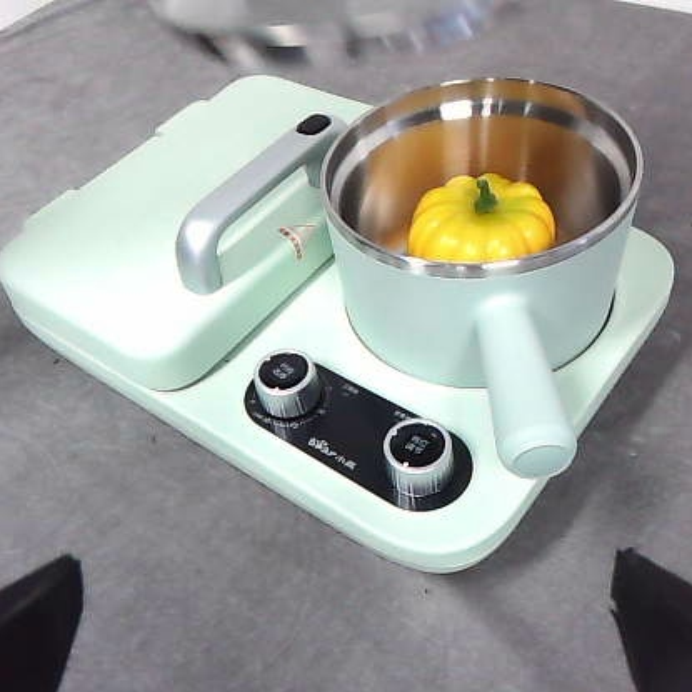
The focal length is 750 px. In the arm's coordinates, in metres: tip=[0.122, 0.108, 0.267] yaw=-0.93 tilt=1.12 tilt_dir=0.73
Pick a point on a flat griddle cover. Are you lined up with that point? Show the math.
Flat griddle cover: at (150, 249)
Going straight down, the gripper lands: below the image
Gap right in the image ≈ -0.144 m
Gap up in the image ≈ 0.304 m
Image right, in the arm's axes = (cos(yaw), sin(yaw)) = (cos(-0.93), sin(-0.93)) = (0.598, -0.802)
Image up, in the arm's axes = (-sin(yaw), cos(yaw)) = (0.802, 0.598)
Move = gap right × image right + gap up × image up = -0.144 × (0.598, -0.802) + 0.304 × (0.802, 0.598) = (0.158, 0.297) m
New position = tip + move = (0.122, 0.108) + (0.158, 0.297) = (0.280, 0.405) m
Distance to move = √(0.158² + 0.297²) = 0.336 m
Lined up (within 0.02 m)? 0.336 ≥ 0.02, so no
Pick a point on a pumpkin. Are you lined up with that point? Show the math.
Pumpkin: at (482, 219)
Going straight down, the gripper lands: below the image
Gap right in the image ≈ 0.049 m
Gap up in the image ≈ 0.279 m
Image right, in the arm's axes = (cos(yaw), sin(yaw)) = (cos(-0.93), sin(-0.93)) = (0.598, -0.802)
Image up, in the arm's axes = (-sin(yaw), cos(yaw)) = (0.802, 0.598)
Move = gap right × image right + gap up × image up = 0.049 × (0.598, -0.802) + 0.279 × (0.802, 0.598) = (0.253, 0.128) m
New position = tip + move = (0.122, 0.108) + (0.253, 0.128) = (0.375, 0.236) m
Distance to move = √(0.253² + 0.128²) = 0.284 m
Lined up (within 0.02 m)? 0.284 ≥ 0.02, so no
